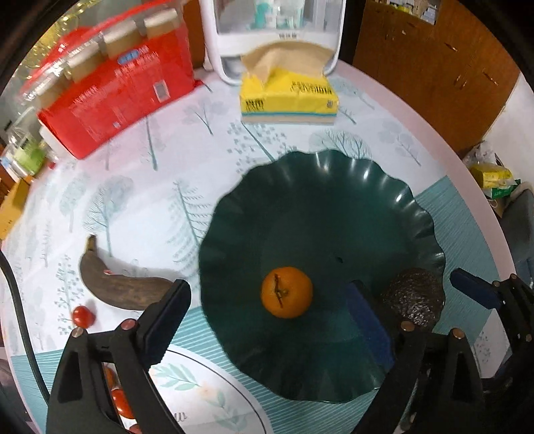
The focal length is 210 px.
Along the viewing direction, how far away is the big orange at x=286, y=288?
about 5.4 in
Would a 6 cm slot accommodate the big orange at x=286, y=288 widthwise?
yep
